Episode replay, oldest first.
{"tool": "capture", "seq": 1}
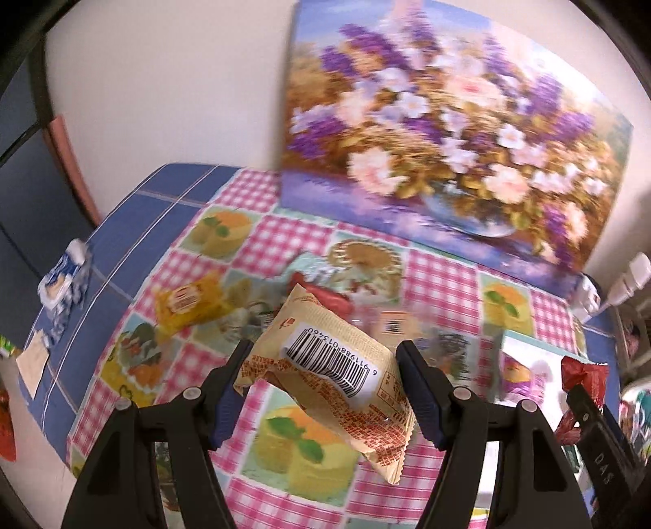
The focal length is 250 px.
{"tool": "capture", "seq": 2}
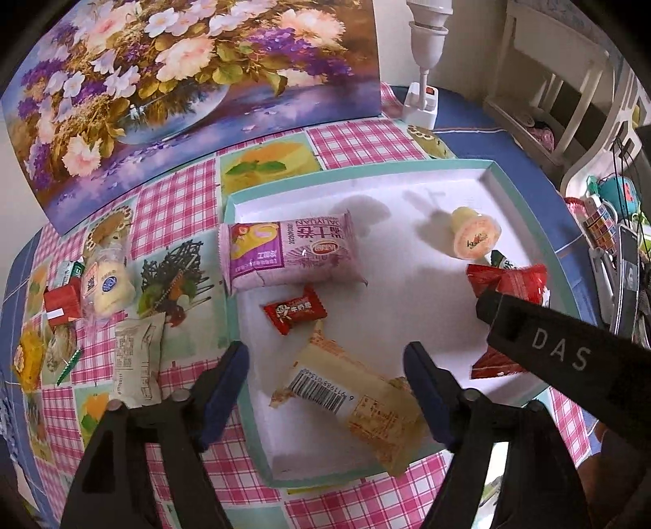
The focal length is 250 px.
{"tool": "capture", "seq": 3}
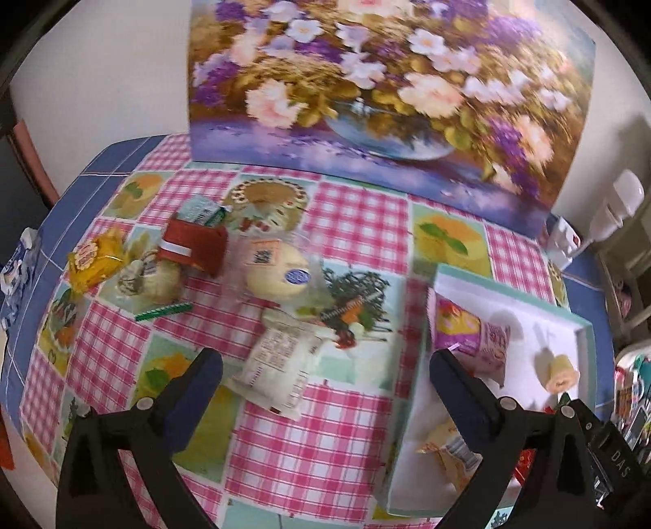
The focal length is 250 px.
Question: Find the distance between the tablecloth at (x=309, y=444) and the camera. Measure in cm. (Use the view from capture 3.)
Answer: about 17.0 centimetres

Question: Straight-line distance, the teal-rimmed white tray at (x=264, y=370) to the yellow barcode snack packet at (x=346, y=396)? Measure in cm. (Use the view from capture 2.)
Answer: about 7.3 centimetres

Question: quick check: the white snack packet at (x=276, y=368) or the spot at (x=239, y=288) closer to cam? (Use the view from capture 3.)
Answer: the white snack packet at (x=276, y=368)

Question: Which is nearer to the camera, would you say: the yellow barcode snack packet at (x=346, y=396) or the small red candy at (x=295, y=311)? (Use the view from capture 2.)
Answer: the yellow barcode snack packet

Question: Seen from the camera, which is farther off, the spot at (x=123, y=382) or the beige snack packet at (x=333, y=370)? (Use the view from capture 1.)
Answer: the spot at (x=123, y=382)

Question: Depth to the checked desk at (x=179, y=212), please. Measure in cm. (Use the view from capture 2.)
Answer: about 23.7 centimetres

